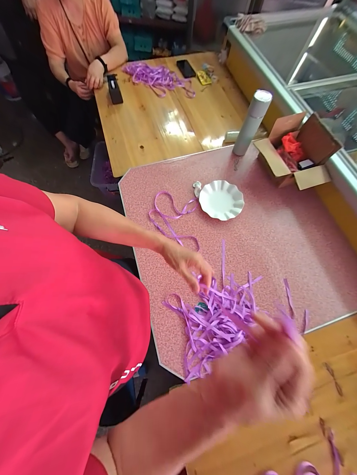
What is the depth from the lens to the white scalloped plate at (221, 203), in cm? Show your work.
Edges: (198, 200), (243, 200)
Physical size across the line of sight ≈ 19.5 cm
Size in pixels = 243 − 198 = 45 px
Focal length ≈ 170 px
Distance from the camera = focal length × physical size / size in pixels = 170 × 19.5 / 45 = 73.7 cm
